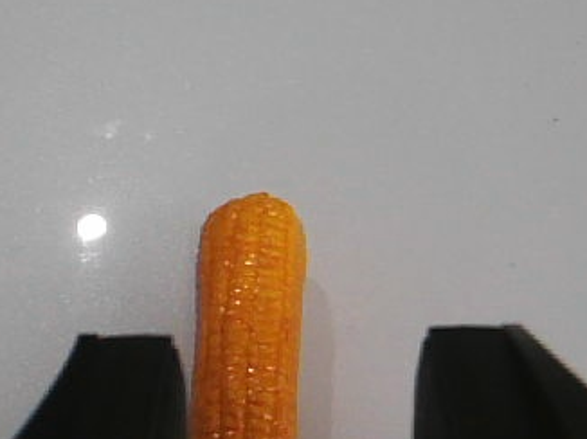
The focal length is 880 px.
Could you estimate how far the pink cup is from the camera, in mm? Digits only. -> Can't see any pink cup.
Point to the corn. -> (243, 375)
